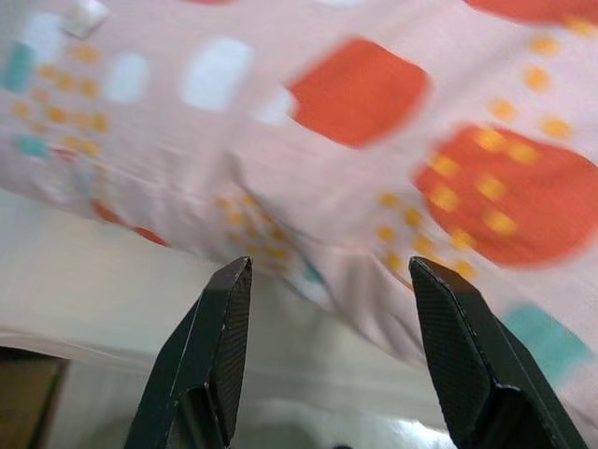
(1) How far off is the patterned pillow at pixel (355, 140) from whoever took this picture?
Solution: About 15.8 centimetres.
(2) Work out how far the point at (125, 167) is from the camera's viewpoint.
Solution: About 24.7 centimetres.
(3) What's the camera's distance to the point at (255, 242)?
Solution: About 21.6 centimetres.
(4) How far into the scene is the point at (153, 122), counting from the camera?
Solution: About 22.7 centimetres.
(5) please estimate depth for the point at (166, 143)
Solution: About 22.2 centimetres.
